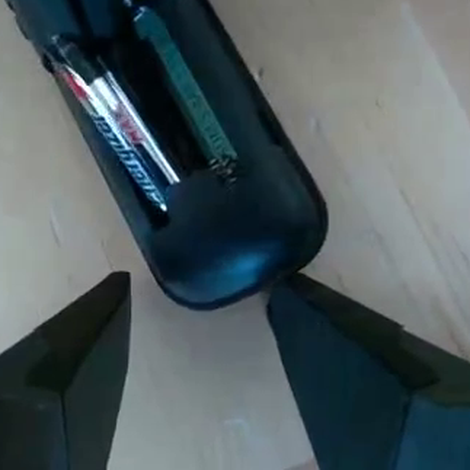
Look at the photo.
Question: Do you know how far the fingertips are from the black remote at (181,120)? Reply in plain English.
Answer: Estimated at 1.6 inches.

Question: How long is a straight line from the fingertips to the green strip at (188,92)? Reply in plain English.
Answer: The gap is 1.8 inches.

